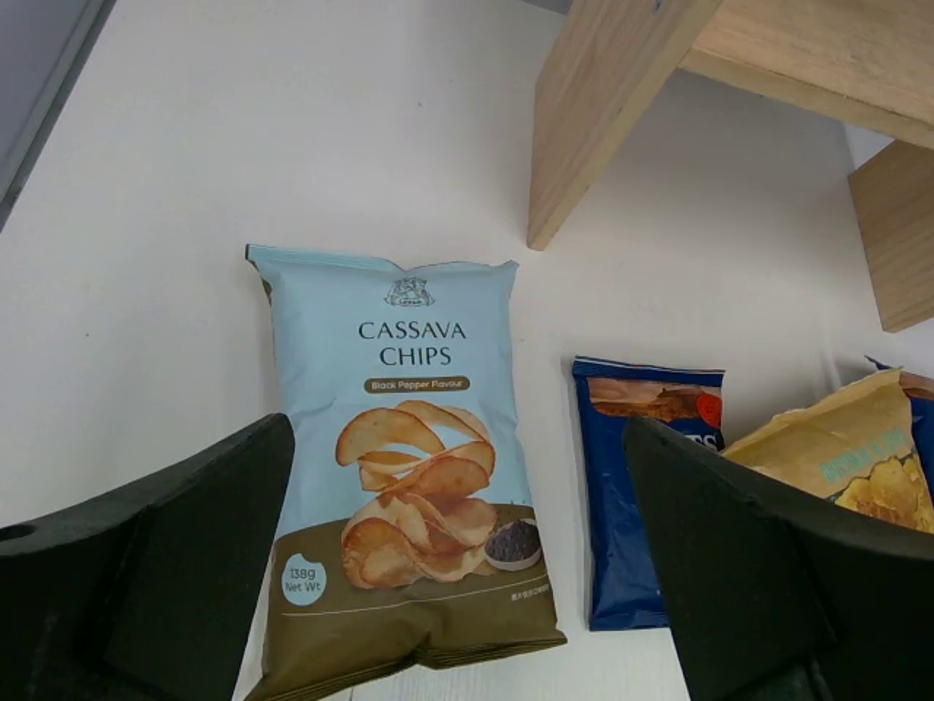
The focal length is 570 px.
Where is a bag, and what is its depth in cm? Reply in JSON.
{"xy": [410, 562], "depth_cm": 31.1}
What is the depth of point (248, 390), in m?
0.386
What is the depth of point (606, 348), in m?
0.474
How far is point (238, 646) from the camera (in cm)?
11.3
